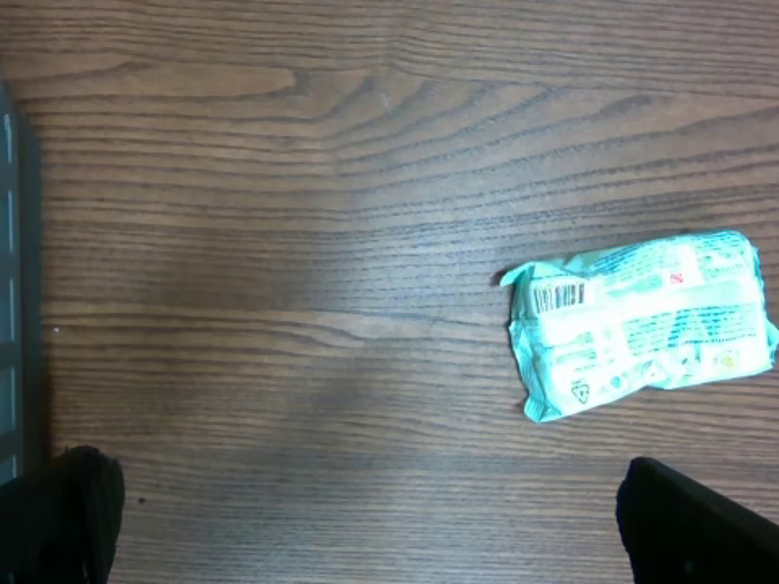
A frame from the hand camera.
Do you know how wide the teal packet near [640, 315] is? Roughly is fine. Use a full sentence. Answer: A grasp on the teal packet near [640, 315] requires a jaw opening of about 0.07 meters.
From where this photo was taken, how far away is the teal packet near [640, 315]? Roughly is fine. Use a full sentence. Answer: Relative to the camera, the teal packet near [640, 315] sits at a depth of 0.25 meters.
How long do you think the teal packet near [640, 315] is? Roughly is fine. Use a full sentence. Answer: A ruler laid along the teal packet near [640, 315] would read about 0.12 meters.
